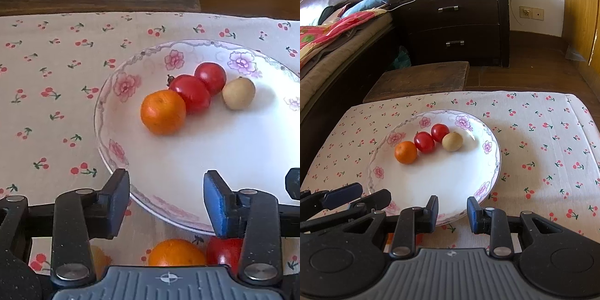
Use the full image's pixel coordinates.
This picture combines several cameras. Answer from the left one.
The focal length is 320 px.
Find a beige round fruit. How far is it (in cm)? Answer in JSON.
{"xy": [238, 94], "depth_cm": 26.3}
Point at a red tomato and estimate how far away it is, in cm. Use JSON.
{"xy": [224, 251], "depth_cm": 17.4}
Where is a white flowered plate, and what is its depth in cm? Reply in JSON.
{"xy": [234, 148], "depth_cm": 24.9}
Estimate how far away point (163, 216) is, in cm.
17.5
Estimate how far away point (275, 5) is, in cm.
93.2
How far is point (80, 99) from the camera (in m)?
0.28
